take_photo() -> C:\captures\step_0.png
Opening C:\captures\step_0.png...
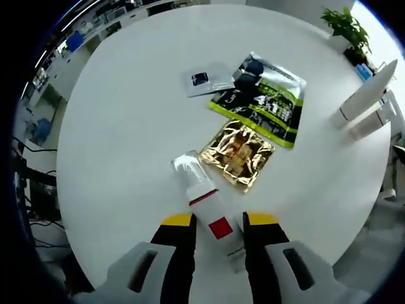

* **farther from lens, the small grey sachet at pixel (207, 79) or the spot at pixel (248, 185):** The small grey sachet at pixel (207, 79)
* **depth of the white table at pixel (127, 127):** 14.9 centimetres
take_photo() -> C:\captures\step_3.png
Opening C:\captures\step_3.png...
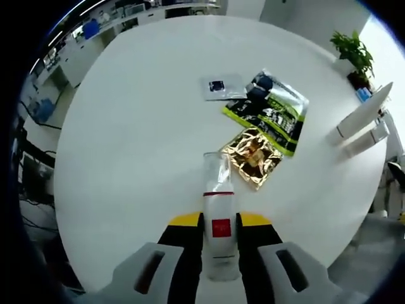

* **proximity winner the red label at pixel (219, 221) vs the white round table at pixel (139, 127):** The red label
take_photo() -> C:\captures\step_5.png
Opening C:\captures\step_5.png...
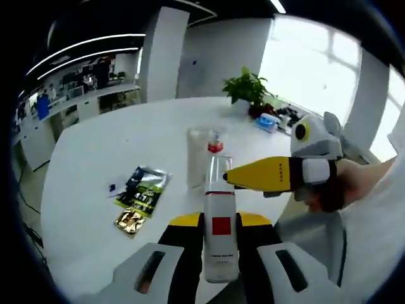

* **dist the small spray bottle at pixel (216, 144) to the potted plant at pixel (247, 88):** 74.9 centimetres
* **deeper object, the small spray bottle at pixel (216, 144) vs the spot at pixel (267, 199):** The spot at pixel (267, 199)
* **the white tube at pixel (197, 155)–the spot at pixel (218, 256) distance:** 20.3 centimetres
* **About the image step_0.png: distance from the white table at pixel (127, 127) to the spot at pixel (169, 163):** 8.5 centimetres
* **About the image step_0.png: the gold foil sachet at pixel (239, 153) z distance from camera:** 14.1 centimetres
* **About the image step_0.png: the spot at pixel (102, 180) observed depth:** 12.8 centimetres
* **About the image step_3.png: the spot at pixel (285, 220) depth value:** 13.4 centimetres
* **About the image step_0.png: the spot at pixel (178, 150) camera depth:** 14.1 centimetres
